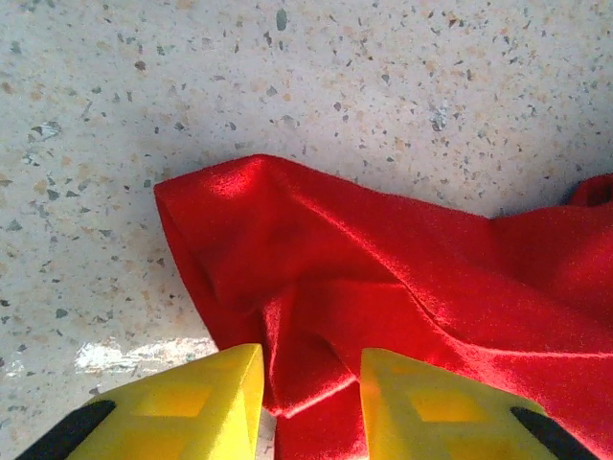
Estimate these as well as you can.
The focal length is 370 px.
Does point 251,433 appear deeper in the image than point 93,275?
No
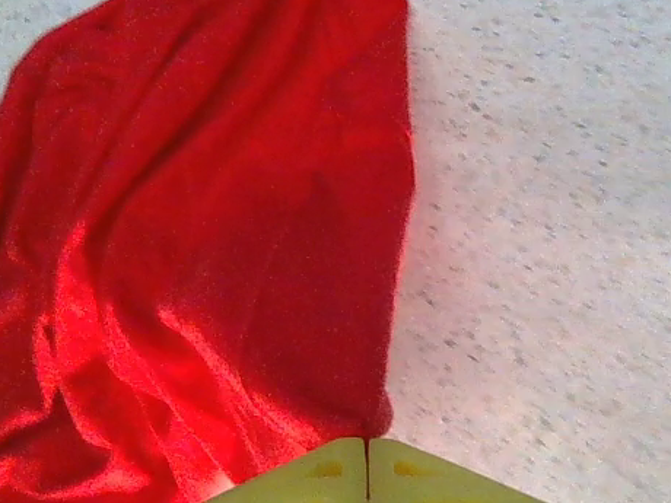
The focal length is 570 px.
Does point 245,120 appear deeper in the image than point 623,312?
Yes
